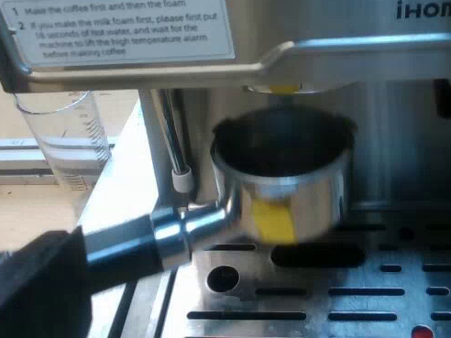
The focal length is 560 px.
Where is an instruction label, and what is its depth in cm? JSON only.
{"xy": [118, 25], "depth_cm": 17.9}
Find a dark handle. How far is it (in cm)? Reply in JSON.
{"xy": [123, 253], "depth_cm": 22.1}
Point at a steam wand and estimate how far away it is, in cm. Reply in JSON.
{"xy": [170, 136], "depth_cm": 34.2}
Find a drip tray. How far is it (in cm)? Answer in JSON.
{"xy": [361, 292], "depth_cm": 31.4}
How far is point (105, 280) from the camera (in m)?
0.220
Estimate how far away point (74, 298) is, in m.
0.096
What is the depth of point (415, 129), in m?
0.328
